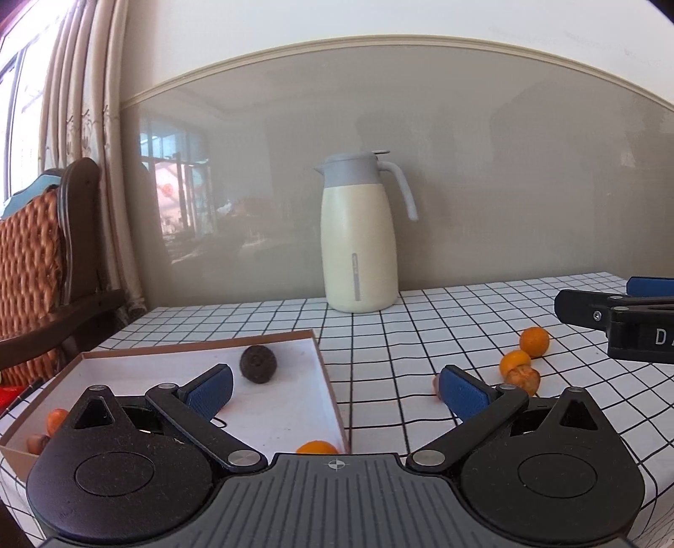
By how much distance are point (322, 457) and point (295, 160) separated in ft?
2.082

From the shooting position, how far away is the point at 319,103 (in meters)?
0.575

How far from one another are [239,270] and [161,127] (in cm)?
41.5

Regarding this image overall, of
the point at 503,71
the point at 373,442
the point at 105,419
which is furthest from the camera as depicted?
the point at 503,71

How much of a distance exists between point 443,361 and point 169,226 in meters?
0.653

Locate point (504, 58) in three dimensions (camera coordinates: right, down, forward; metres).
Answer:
(0.394, -0.544, 0.505)

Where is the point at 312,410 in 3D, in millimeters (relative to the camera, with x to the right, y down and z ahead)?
(-23, 115, 290)

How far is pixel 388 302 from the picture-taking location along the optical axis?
0.543 metres

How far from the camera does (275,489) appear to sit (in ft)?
0.166

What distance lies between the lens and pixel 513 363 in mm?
278

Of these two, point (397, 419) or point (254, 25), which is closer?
point (397, 419)

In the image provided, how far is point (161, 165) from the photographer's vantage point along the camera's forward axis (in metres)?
0.626

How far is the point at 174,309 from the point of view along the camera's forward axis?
657mm

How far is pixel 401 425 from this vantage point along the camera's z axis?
25.7 centimetres

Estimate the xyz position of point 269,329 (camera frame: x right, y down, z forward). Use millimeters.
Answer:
(-109, 62, 503)

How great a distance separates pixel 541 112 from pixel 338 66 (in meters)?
0.478

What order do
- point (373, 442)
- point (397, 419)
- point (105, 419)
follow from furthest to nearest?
point (397, 419) → point (373, 442) → point (105, 419)

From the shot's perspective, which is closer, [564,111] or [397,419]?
[397,419]

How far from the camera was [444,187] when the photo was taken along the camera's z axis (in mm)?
603

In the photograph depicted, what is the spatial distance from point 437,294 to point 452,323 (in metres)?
0.144

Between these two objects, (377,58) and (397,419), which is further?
(377,58)

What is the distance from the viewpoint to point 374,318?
20.10 inches

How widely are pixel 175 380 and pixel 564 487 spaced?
0.399 m
